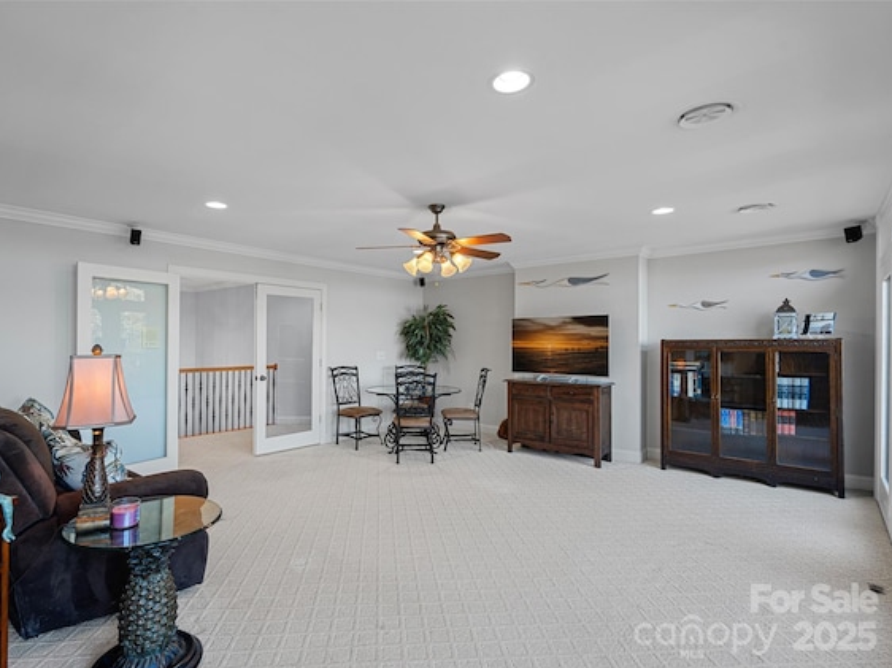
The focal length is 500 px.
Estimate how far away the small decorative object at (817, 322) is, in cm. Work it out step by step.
Edges: (802, 324), (835, 324)
Physical size ≈ 29.4 cm
Apparent size = 835 - 802 = 33 px
Distance from the camera = focal length × physical size / apparent size = 500 × 29.4 / 33 = 445.5 cm
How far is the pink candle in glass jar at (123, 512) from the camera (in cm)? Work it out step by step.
Edges: (126, 497), (125, 529)
Physical size ≈ 13.1 cm
Apparent size = √((126 - 125)² + (529 - 497)²) = 32 px
Distance from the camera = focal length × physical size / apparent size = 500 × 13.1 / 32 = 204.7 cm
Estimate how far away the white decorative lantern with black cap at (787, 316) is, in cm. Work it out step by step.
Edges: (785, 297), (785, 338)
Physical size ≈ 38.1 cm
Apparent size = 338 - 297 = 41 px
Distance from the camera = focal length × physical size / apparent size = 500 × 38.1 / 41 = 464.6 cm
